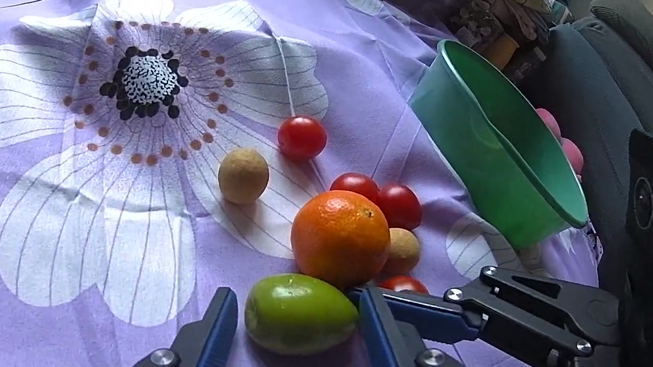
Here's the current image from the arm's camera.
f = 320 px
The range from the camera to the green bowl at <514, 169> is seventeen centimetres.
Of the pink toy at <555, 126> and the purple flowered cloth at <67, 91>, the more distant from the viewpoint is the pink toy.
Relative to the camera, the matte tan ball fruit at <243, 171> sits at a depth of fifteen centimetres.
